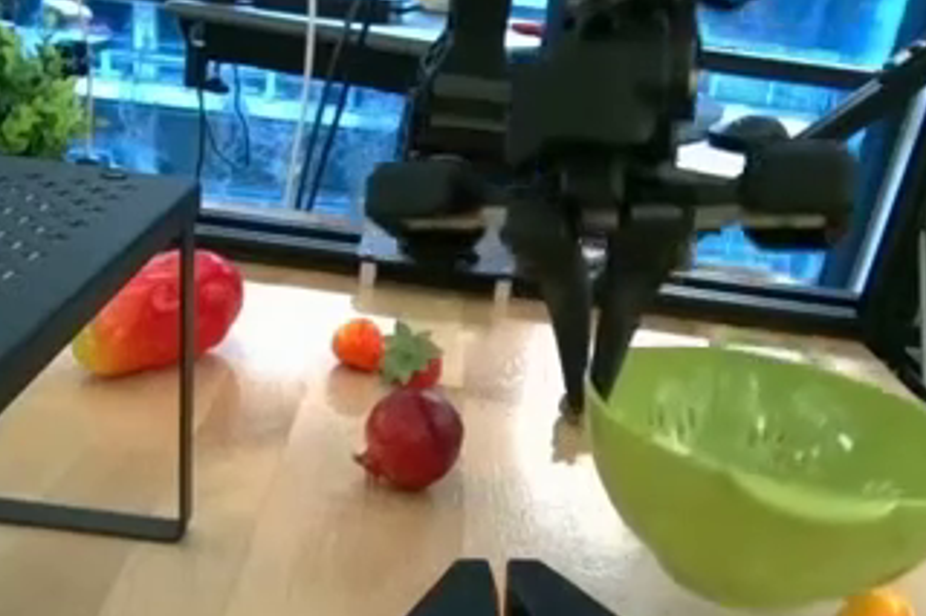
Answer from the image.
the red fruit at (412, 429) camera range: 0.449 m.
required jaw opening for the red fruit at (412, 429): 0.046 m.
